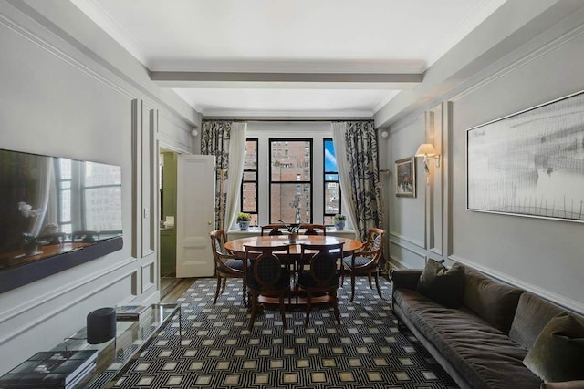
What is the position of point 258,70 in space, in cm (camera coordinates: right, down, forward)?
(-39, -145, 351)

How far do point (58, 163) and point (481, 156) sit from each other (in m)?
3.54

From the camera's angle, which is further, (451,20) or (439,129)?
(439,129)

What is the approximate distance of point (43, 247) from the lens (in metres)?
1.96

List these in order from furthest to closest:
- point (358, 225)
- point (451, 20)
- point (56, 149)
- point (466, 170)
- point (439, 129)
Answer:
point (358, 225), point (439, 129), point (466, 170), point (451, 20), point (56, 149)

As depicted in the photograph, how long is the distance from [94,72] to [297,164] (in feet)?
12.3

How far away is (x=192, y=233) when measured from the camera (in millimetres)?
4965

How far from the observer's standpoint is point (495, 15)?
91.4 inches

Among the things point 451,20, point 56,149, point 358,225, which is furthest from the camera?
point 358,225

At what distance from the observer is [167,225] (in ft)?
17.5

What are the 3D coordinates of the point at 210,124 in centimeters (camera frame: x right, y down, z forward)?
(-150, -129, 551)

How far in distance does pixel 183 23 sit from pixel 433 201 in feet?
11.1

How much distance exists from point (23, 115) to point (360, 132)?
4.72 m

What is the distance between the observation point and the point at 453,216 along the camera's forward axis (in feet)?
11.3

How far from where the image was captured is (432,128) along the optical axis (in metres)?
3.85

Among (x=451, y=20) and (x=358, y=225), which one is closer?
(x=451, y=20)

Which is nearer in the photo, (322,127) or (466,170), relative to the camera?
(466,170)

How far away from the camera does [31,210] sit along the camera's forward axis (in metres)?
1.87

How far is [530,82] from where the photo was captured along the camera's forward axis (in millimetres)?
2334

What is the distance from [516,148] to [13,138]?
140 inches

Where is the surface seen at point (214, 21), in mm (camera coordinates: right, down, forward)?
(-679, -1526, 2650)

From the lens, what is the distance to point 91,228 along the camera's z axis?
2469 millimetres

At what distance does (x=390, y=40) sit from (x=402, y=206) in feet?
8.87
